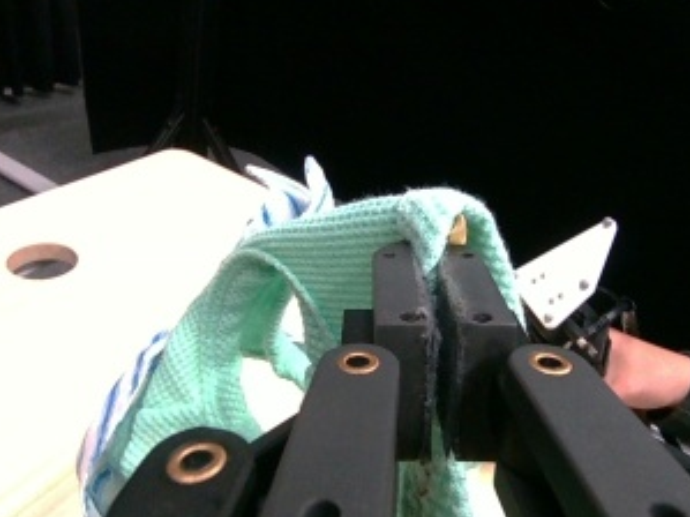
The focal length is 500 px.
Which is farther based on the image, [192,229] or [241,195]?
[241,195]

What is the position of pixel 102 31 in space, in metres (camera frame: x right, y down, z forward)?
(-0.653, -0.616, 1.376)

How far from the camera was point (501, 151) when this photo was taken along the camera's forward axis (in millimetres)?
1230

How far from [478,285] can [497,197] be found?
126.3 cm

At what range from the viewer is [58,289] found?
0.405m

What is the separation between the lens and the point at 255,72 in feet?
4.911

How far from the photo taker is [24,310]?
14.97 inches

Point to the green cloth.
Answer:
(271,303)

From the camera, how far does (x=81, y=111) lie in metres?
2.096

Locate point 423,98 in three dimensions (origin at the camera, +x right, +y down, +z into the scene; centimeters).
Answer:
(20.5, -41.6, 127.7)

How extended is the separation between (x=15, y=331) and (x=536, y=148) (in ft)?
3.689

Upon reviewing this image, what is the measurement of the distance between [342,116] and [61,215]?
1.038 m

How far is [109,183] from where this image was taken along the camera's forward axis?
0.539m

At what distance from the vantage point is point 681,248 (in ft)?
3.619

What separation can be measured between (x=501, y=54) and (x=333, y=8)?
0.460 meters

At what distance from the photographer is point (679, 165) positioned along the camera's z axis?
104.2 cm

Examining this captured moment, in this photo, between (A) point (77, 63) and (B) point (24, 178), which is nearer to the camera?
(B) point (24, 178)

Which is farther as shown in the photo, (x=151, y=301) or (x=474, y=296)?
(x=151, y=301)
